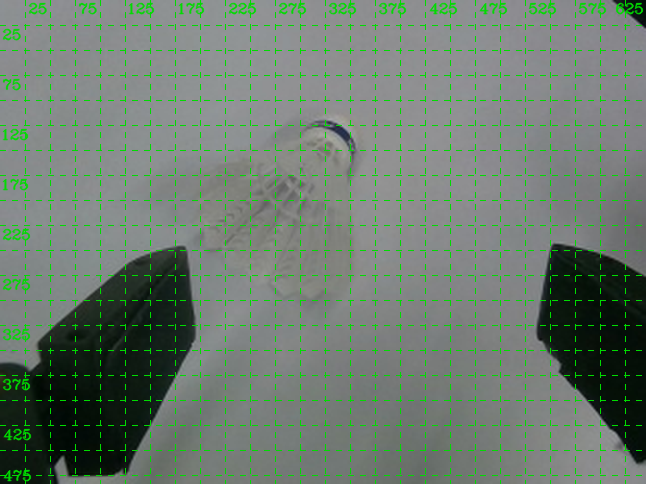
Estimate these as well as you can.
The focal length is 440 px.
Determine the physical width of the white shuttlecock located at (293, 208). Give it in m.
0.070 m
